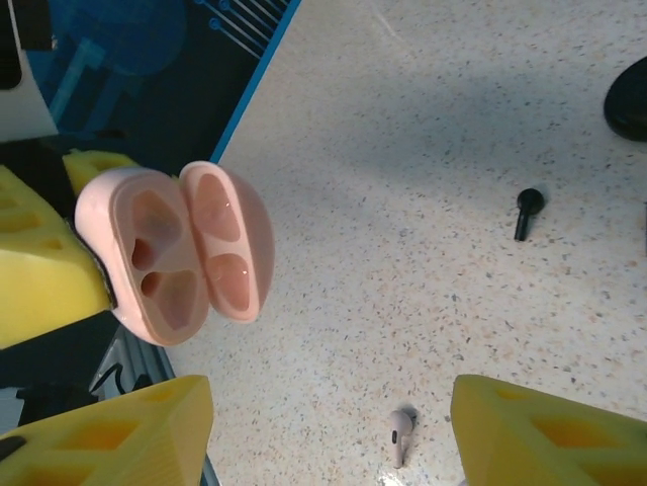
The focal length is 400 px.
The speckled beige tabletop at (456, 122) vs the spot at pixel (616, 189), which is nearer the lens?
[A] the spot at pixel (616, 189) [B] the speckled beige tabletop at (456, 122)
[A]
The spot at pixel (168, 136) vs the round clamshell charging case at (177, 253), which is nearer the lens?
[A] the spot at pixel (168, 136) [B] the round clamshell charging case at (177, 253)
[B]
The tiny pale stemmed earbud at (401, 430) vs the spot at pixel (318, 321), which is nearer the lens?
[A] the tiny pale stemmed earbud at (401, 430) [B] the spot at pixel (318, 321)
[A]
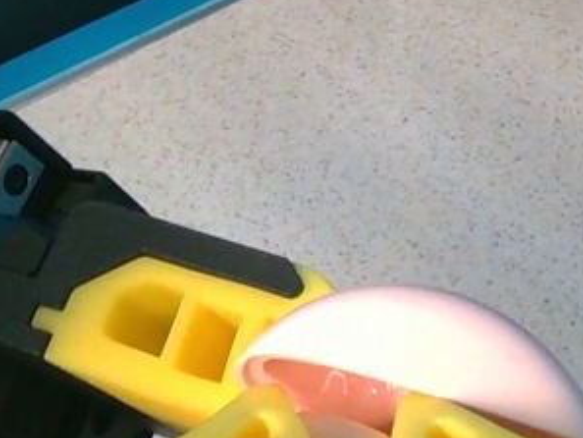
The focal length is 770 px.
The spot at pixel (580, 268) vs the spot at pixel (477, 120), which is nearer the lens?
[A] the spot at pixel (580, 268) [B] the spot at pixel (477, 120)
[A]
The spot at pixel (303, 332) vs the spot at pixel (244, 224), which is nearer the lens?
[A] the spot at pixel (244, 224) [B] the spot at pixel (303, 332)
[B]
The spot at pixel (24, 136) vs the spot at pixel (562, 372), which is nearer the lens?
[A] the spot at pixel (24, 136) [B] the spot at pixel (562, 372)
[B]
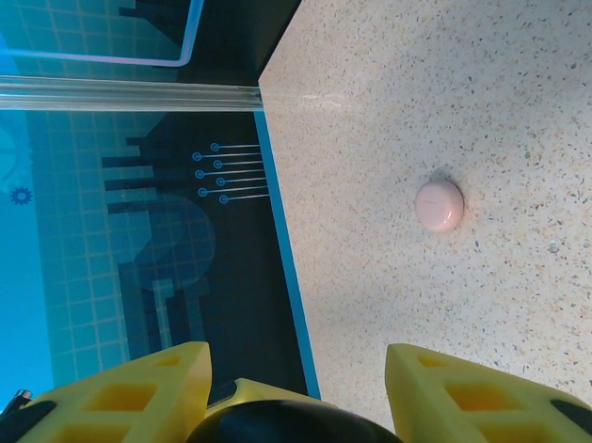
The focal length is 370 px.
The spot at pixel (4, 266) vs the closed pale pink round case at (440, 205), which is nearer the lens?
[A] the closed pale pink round case at (440, 205) [B] the spot at pixel (4, 266)
[A]
The spot at pixel (248, 313) vs the spot at pixel (481, 137), which is nearer the lens?
[A] the spot at pixel (248, 313) [B] the spot at pixel (481, 137)
[B]
The spot at pixel (151, 67) vs the spot at pixel (341, 223), which is nearer the lens?
[A] the spot at pixel (341, 223) [B] the spot at pixel (151, 67)
[A]
